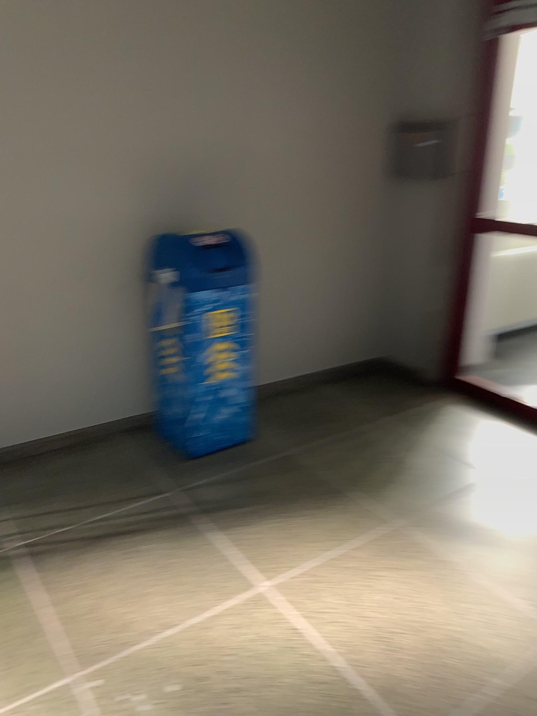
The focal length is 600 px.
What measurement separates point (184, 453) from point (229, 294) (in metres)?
0.82

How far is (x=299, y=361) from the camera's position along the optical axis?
381cm

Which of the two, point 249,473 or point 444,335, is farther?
point 444,335

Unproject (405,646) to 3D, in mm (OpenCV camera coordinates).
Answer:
(422, 902, 1853)

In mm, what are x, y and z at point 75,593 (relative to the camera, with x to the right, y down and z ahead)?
(-668, 815, 2051)

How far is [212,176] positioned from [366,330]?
1560 millimetres

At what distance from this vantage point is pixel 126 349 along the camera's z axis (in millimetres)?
3113

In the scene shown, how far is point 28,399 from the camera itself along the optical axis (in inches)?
114

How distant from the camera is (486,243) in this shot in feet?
12.7

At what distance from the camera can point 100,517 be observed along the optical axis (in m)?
2.46

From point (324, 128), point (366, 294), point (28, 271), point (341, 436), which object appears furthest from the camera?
point (366, 294)

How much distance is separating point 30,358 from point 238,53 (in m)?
1.82

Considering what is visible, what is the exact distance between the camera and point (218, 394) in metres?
2.89

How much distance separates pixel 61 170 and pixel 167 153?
53cm

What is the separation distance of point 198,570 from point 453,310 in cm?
236

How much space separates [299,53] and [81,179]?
4.52ft

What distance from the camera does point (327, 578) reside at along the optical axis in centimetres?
213

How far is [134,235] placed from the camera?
9.71ft

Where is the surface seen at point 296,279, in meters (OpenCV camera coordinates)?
(0.16, -0.46, 3.61)

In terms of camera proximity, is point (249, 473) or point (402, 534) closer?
point (402, 534)

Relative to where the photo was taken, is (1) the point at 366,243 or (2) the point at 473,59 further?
(1) the point at 366,243

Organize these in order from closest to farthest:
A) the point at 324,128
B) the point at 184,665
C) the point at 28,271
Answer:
the point at 184,665 < the point at 28,271 < the point at 324,128

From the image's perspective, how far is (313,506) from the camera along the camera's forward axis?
256cm
